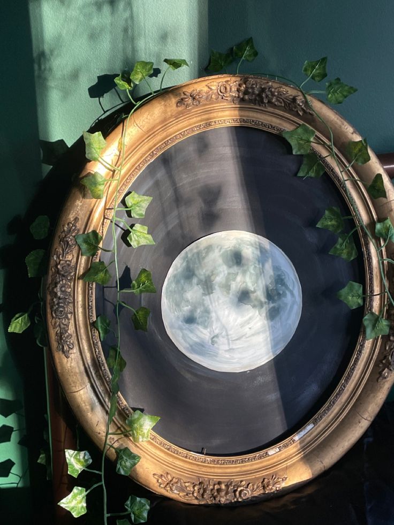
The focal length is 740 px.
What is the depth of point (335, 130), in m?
1.139
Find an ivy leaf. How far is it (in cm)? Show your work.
Location: (141, 425)
Edges: (134, 441), (146, 413)
Span in the image = sqrt((146 - 134)^2 + (441 - 413)^2) = 30 px
Actual span ≈ 4.5 cm
Distance from the camera = focal length * actual span / span in the image = 740 * 4.5 / 30 = 111.0 cm
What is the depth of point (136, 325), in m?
1.098
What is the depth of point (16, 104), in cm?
111.9
